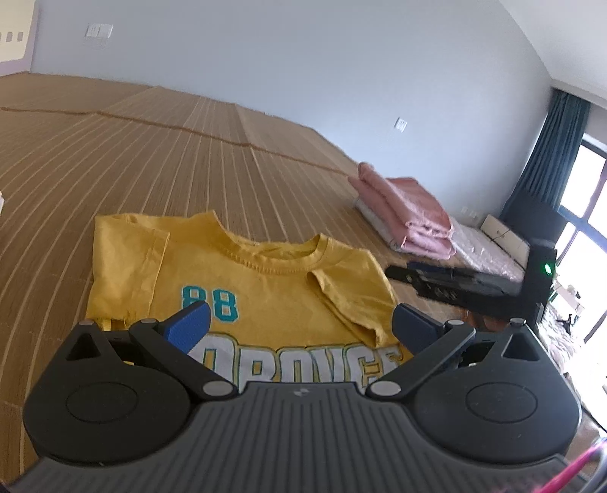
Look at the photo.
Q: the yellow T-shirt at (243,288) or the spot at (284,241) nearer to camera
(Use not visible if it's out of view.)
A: The yellow T-shirt at (243,288).
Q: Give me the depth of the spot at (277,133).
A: 103.9 cm.
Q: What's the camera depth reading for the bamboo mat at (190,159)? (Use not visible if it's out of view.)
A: 49.8 cm.
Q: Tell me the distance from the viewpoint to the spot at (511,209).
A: 277.3 cm.
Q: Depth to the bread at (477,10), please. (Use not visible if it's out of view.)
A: not visible
